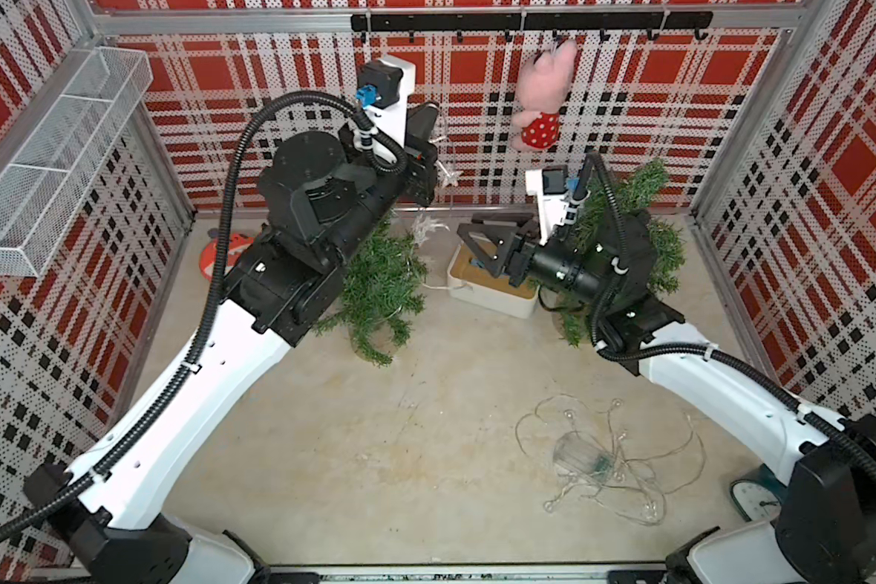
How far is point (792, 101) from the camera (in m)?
0.978
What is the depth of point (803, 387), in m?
0.953
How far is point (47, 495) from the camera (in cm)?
40.0
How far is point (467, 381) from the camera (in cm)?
96.7
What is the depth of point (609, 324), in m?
0.612
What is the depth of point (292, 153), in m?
0.429
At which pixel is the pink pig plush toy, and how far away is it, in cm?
(545, 78), 92.9 cm
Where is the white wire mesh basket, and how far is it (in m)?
(17, 228), 0.696 m
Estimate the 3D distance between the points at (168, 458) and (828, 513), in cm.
50.8
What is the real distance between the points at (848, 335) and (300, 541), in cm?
90.0
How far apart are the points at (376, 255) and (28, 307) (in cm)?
51.1
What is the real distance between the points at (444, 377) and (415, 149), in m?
0.557
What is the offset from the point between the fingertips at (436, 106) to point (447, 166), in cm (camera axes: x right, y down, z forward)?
1.5, 5.2, 6.1
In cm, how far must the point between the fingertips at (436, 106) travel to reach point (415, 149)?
9.7
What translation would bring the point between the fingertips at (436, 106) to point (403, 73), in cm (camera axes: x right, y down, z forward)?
-3.1, 0.5, -11.6
